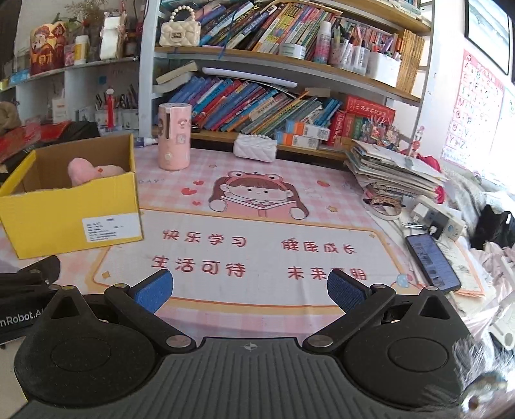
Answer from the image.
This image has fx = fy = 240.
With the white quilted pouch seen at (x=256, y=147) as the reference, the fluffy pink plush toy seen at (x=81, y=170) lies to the left in the picture.
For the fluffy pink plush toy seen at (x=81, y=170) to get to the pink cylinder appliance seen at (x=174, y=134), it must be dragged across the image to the right.
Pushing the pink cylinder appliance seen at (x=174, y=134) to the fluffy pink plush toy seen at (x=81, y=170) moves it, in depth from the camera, closer
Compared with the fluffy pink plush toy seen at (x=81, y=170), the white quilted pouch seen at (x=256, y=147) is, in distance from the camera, farther.
